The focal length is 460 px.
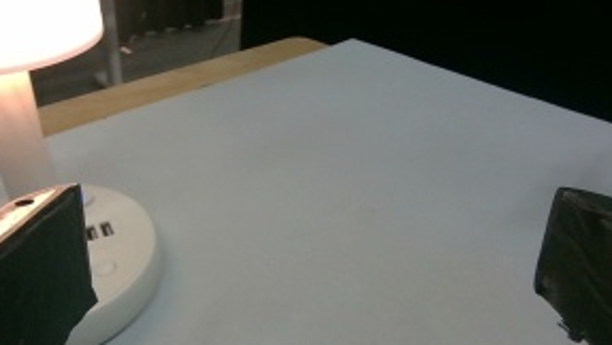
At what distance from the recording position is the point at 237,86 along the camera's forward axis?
501mm

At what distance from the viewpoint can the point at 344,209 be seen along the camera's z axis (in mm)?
343

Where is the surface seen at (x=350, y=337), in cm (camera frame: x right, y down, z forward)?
(2.4, 8.9, 25.0)

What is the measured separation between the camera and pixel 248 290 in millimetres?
268

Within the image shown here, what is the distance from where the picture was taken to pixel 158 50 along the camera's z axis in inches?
86.46

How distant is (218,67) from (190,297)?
38.5cm

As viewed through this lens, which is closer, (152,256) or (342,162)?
(152,256)

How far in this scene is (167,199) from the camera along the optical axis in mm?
328

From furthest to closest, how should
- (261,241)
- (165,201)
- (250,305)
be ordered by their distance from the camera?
(165,201) → (261,241) → (250,305)

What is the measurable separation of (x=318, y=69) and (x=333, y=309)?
0.362 metres

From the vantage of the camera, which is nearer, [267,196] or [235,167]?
[267,196]

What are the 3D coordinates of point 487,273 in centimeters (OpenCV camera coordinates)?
(11.6, 6.5, 30.5)

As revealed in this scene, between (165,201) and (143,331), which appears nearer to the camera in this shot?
(143,331)

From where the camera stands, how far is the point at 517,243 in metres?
0.333

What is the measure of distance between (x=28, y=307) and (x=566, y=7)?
922mm

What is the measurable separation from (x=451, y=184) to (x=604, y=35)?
0.578 m

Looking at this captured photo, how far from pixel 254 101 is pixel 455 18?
0.623 m

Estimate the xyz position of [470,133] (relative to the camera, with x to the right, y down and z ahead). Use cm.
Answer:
(16.0, -3.8, 46.8)

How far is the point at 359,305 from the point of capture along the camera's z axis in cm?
26.9

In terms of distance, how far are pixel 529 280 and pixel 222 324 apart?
197 mm

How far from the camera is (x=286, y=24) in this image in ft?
4.326

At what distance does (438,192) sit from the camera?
0.375 metres

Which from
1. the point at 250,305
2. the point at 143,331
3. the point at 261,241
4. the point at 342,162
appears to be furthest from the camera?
the point at 342,162
